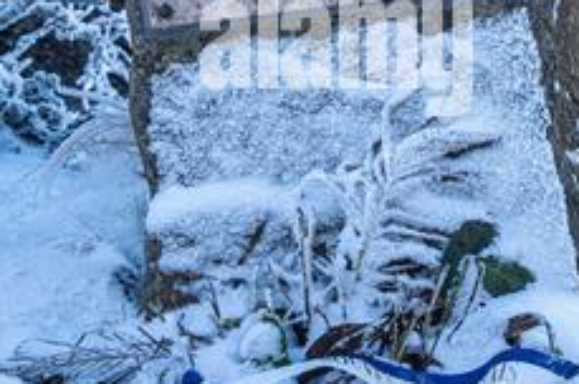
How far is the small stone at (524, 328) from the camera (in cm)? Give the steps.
Edge pixels: (504, 340), (543, 316)
Actual size: about 10.3 cm
Apparent size = sqrt((543 - 504)^2 + (340 - 316)^2) = 46 px
Focal length: about 1080 px
Depth = focal length * actual size / apparent size = 1080 * 10.3 / 46 = 241.8 cm
